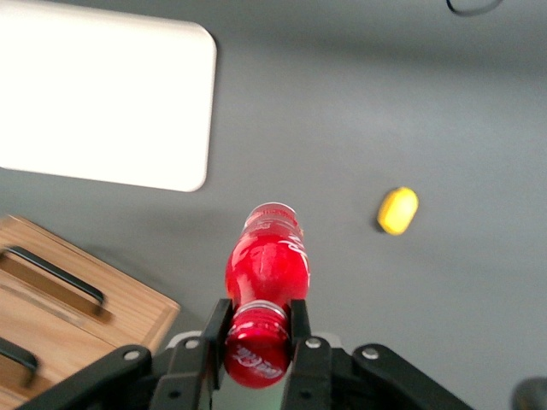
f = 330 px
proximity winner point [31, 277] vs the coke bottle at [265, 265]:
The coke bottle at [265, 265].
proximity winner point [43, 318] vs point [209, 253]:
Point [43, 318].
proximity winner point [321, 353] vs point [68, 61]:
Point [321, 353].
